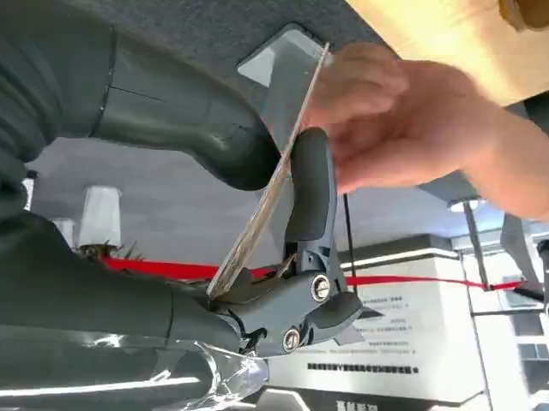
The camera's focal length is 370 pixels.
| camera depth of pixel (417, 393) | 4.76 m. |
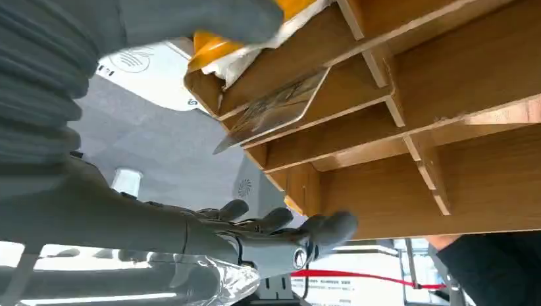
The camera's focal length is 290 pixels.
| camera depth of the card near (274, 110) | 0.14 m. |
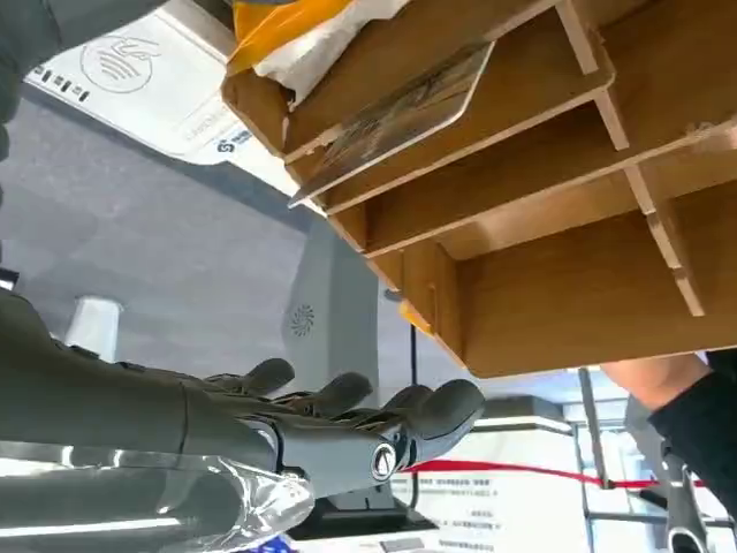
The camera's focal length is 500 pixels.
| camera depth of the box near (580, 278) | 0.23 m. |
